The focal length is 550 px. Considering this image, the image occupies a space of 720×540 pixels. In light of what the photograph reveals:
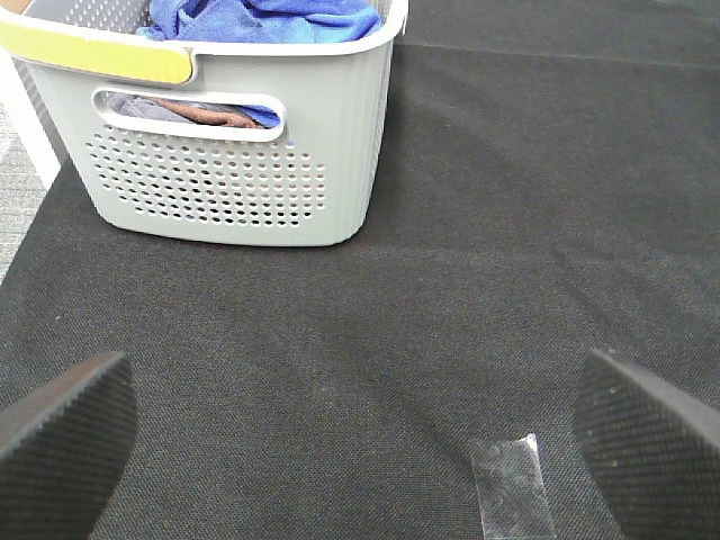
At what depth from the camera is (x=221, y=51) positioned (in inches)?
12.27

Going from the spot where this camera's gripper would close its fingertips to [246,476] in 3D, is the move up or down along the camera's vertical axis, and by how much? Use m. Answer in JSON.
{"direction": "down", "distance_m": 0.112}

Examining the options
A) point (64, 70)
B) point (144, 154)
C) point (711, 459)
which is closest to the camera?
point (711, 459)

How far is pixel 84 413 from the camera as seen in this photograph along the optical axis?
0.099m

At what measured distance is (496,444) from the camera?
369 mm

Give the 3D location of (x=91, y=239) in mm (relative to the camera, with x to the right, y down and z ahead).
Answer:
(-222, -5, 466)

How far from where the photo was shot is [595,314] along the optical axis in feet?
1.447

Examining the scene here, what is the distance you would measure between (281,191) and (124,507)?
0.225m

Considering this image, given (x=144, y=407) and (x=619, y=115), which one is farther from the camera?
(x=619, y=115)

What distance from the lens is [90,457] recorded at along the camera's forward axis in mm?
101

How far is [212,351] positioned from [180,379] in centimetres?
2.9

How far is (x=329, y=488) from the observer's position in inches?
13.59

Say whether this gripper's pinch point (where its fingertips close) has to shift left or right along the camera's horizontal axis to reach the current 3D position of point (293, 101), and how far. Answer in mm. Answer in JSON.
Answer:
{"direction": "left", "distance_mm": 40}

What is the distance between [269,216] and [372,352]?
131 mm

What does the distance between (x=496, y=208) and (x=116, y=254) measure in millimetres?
333

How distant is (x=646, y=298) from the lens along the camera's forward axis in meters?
0.453

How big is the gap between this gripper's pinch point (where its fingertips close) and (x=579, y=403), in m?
0.048

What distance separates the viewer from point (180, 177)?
401mm

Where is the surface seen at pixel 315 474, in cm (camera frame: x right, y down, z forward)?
(-2.7, 14.4, 35.1)

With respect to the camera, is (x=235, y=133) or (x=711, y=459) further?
(x=235, y=133)

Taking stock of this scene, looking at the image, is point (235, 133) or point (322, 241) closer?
point (235, 133)

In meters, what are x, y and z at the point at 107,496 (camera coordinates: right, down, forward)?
(-0.049, 0.049, 0.109)

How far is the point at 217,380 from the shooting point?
38.9 cm

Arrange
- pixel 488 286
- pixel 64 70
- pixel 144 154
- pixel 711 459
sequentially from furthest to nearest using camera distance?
1. pixel 488 286
2. pixel 144 154
3. pixel 64 70
4. pixel 711 459

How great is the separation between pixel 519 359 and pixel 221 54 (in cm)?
29.1

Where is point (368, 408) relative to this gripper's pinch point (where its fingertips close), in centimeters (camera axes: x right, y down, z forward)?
(0.7, 8.0, 26.0)

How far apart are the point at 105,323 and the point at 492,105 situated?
1.472 ft
